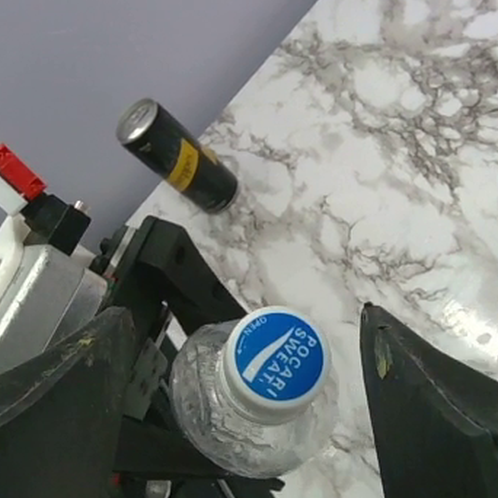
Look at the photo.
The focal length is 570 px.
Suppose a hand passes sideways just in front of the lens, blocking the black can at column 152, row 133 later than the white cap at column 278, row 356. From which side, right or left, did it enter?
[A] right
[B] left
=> [A]
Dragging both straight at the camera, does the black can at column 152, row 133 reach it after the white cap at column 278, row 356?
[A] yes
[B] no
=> [A]
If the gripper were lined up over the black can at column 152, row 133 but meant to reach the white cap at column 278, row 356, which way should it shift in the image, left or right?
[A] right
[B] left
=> [A]
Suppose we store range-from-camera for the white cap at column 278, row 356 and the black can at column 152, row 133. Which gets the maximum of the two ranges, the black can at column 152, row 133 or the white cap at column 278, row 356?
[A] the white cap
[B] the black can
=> [B]
